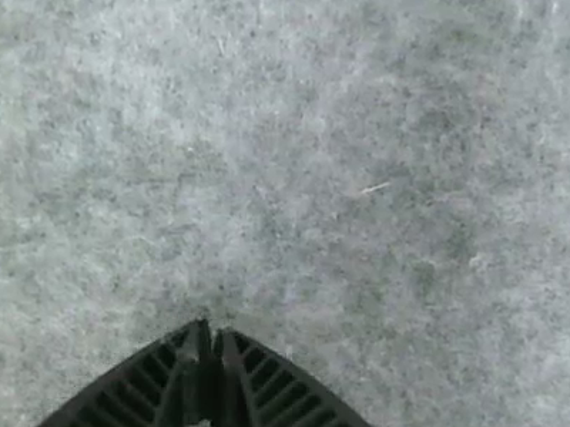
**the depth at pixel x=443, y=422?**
15.3 cm.

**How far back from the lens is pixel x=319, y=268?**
15.0 cm.

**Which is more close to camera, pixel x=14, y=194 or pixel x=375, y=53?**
Pixel x=14, y=194.

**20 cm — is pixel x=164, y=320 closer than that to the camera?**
Yep.

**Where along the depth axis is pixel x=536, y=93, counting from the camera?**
17.0 cm.

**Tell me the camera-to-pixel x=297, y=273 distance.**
14.9 cm.

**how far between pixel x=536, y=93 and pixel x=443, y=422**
8.6 cm.

